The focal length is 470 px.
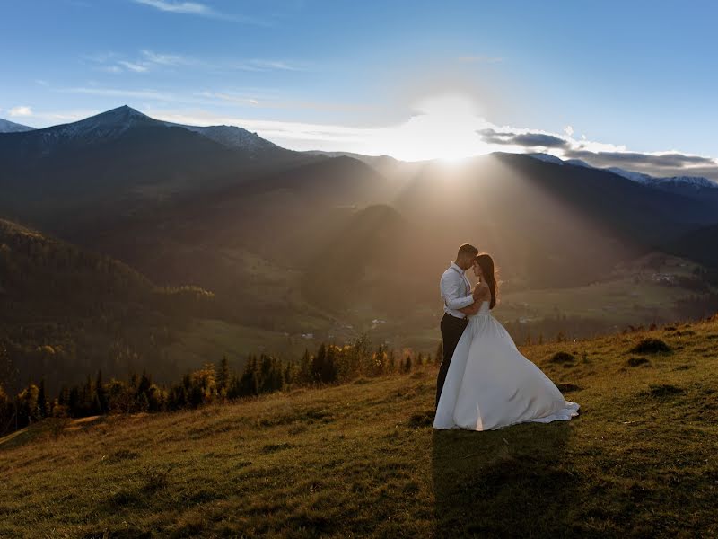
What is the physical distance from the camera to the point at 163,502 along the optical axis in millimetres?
11327

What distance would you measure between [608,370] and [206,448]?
16058 millimetres

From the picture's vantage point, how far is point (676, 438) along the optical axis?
1046 centimetres

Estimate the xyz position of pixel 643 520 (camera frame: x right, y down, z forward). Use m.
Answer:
(4.74, 4.19, 7.78)

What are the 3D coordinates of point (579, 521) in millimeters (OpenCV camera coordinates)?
(3748, 4290, 7937)

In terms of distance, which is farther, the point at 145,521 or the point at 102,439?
the point at 102,439

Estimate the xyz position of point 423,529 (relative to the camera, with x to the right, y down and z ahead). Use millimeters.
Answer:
(1166, 4728, 8478)

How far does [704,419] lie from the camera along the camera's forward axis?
11651 mm

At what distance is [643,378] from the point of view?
16486 millimetres

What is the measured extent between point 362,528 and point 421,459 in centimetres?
313

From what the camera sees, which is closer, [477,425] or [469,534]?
[469,534]

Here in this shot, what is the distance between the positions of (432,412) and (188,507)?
7.88m

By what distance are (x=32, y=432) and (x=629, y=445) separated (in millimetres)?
65292

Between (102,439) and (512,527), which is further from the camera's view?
(102,439)

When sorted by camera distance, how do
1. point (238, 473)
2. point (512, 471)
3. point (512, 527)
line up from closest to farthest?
point (512, 527) → point (512, 471) → point (238, 473)

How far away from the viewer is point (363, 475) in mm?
11057

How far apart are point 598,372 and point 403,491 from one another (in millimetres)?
13056

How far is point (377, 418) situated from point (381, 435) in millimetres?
3892

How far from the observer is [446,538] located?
8.09 metres

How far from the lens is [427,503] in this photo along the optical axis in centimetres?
932

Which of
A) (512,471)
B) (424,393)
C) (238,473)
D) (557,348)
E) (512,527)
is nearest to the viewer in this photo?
(512,527)

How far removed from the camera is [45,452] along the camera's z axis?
2305cm

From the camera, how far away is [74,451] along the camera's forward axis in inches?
848
